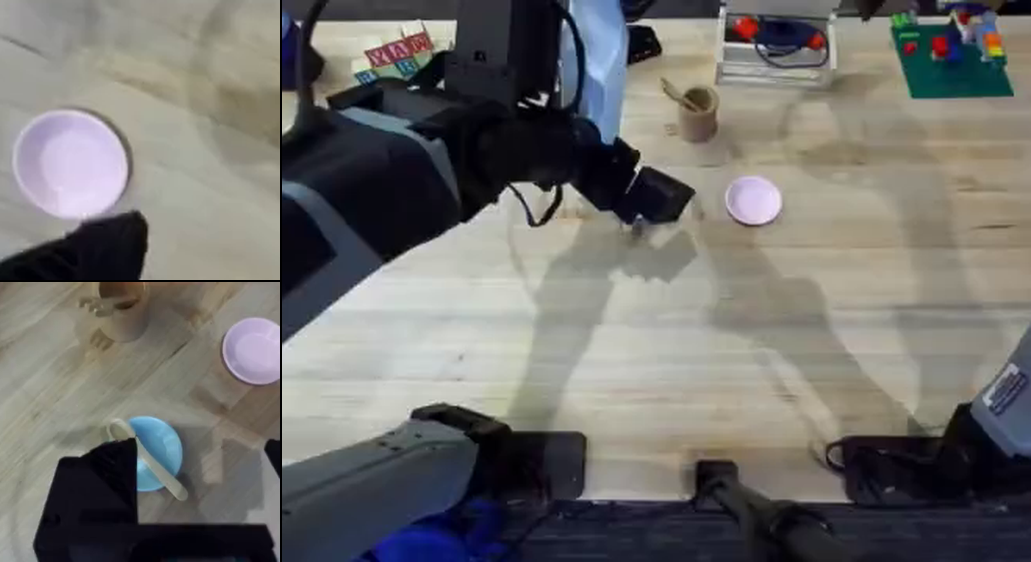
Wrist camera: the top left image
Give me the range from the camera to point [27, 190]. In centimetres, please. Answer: 45.2
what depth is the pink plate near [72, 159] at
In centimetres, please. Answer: 44.7
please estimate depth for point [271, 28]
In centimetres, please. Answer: 40.6
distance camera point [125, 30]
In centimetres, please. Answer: 42.5
